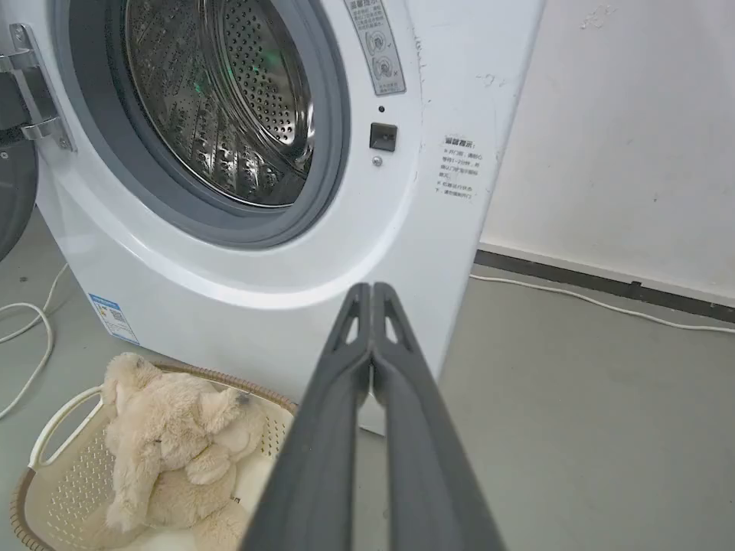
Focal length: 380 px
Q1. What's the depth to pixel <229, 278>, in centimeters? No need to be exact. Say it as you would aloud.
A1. Fifty-one centimetres.

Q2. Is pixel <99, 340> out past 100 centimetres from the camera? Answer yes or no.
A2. No.

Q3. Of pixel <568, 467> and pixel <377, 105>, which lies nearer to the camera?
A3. Pixel <377, 105>.

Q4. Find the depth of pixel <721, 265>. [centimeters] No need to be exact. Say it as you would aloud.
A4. Seventy-six centimetres.

